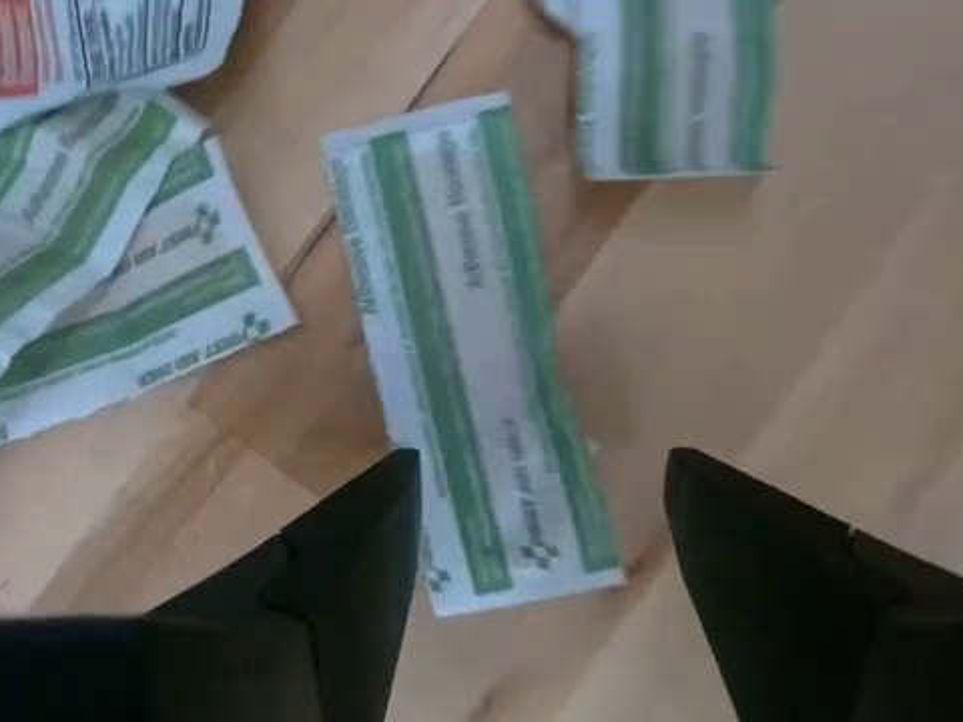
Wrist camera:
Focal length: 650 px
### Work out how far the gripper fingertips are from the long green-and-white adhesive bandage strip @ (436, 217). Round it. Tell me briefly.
The separation between the fingertips and the long green-and-white adhesive bandage strip @ (436, 217) measures 5 centimeters.

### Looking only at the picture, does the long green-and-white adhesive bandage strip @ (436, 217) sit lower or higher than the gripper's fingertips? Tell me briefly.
The long green-and-white adhesive bandage strip @ (436, 217) is higher in the picture.

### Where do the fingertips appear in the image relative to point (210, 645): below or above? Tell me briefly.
In the image, the fingertips are above point (210, 645).

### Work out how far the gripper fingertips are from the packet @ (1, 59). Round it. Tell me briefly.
The separation between the fingertips and the packet @ (1, 59) measures 12 centimeters.

